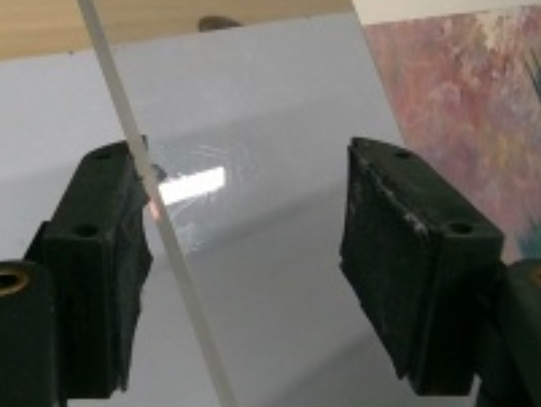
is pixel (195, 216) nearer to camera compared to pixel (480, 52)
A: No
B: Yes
B: Yes
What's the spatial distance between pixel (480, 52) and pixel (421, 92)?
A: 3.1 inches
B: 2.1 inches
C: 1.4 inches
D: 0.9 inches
C: 1.4 inches
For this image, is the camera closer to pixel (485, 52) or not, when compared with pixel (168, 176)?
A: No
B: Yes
A: No
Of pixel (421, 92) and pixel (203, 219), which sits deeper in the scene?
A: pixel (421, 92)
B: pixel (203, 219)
A: pixel (421, 92)
